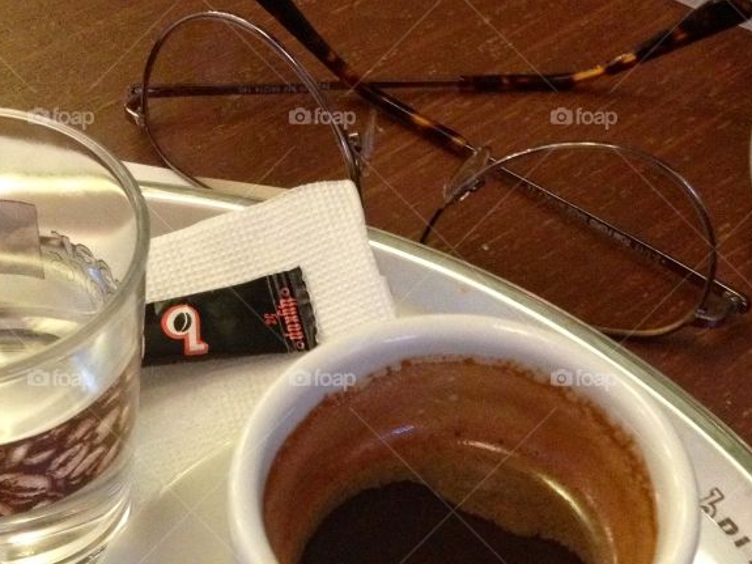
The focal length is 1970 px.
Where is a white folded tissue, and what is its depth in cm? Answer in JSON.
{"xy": [161, 452], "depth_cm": 33.7}
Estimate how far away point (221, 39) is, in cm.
41.7
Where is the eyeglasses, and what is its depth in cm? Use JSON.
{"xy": [493, 200], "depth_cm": 39.3}
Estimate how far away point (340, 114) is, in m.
0.41
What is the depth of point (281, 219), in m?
0.35
